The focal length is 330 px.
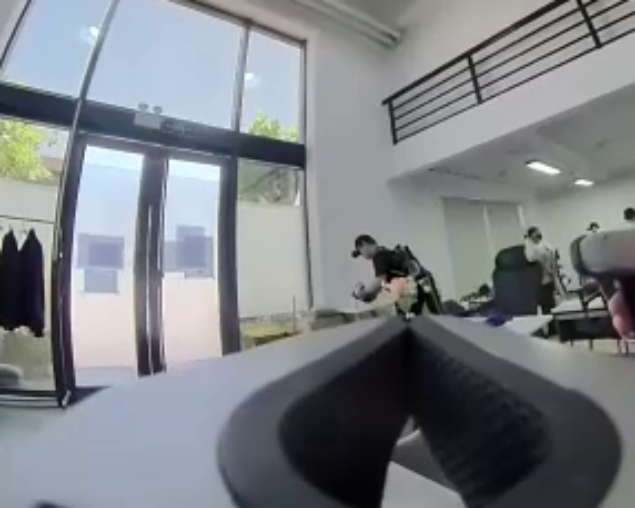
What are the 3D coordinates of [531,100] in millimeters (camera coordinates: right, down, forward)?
(1937, -1324, 2423)

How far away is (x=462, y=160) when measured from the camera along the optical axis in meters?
3.631

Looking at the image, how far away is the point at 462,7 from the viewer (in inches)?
114.56

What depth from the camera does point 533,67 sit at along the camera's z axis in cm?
245.1

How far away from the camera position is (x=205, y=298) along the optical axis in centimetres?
312.5

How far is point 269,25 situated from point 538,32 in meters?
3.028

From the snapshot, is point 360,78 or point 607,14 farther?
point 360,78

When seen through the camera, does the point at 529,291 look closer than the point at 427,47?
Yes

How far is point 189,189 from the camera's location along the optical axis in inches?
121.43

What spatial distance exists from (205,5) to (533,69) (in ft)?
11.808

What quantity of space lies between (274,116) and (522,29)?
9.353 feet

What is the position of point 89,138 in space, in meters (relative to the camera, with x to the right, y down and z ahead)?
(-1.974, -0.849, 2.589)

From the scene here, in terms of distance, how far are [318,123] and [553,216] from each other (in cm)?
493.1

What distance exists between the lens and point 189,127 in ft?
9.908

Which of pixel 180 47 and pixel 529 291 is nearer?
pixel 529 291

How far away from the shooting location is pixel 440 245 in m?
4.483

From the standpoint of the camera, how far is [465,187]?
490.0 cm

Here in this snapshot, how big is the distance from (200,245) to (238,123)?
1.272m

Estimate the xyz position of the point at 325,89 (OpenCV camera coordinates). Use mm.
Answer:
(38, -1871, 3575)

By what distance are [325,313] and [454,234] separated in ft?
8.382

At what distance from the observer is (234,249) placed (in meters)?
3.237
